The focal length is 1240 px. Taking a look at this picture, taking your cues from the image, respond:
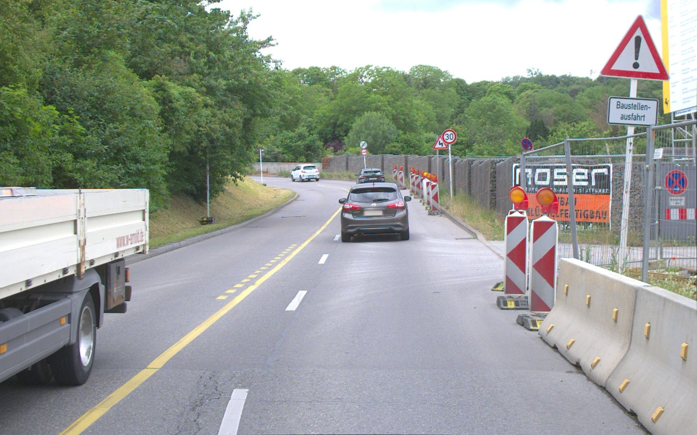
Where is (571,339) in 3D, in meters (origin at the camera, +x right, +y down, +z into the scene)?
(2.15, 1.20, 11.84)

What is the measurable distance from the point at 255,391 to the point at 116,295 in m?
1.75

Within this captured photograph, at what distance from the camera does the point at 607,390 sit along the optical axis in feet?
31.8

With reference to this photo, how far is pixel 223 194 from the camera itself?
165ft

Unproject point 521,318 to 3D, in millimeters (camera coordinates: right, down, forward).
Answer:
(2088, 1250, 14835)

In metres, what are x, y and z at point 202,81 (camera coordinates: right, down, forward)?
(-5.00, -4.55, 43.10)

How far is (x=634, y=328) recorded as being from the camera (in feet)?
31.9

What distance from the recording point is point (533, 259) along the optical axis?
1608cm

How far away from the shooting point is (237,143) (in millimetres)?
44167

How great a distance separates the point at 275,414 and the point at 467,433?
144 centimetres

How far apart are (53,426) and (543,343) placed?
593 cm

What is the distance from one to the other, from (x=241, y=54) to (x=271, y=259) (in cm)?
2184

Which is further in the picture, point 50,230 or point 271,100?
point 271,100

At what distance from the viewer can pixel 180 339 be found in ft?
41.8

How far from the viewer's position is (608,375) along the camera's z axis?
9853mm

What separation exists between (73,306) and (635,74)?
7873mm

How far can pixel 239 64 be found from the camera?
48757 mm

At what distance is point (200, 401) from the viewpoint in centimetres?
907

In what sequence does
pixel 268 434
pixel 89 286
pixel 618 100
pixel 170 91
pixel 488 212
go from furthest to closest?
pixel 488 212 → pixel 170 91 → pixel 618 100 → pixel 89 286 → pixel 268 434

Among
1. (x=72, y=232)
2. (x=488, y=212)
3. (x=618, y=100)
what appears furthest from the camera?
(x=488, y=212)

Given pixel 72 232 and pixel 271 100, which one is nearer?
pixel 72 232

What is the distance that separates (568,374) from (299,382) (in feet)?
7.75

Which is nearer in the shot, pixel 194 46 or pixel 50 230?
pixel 50 230
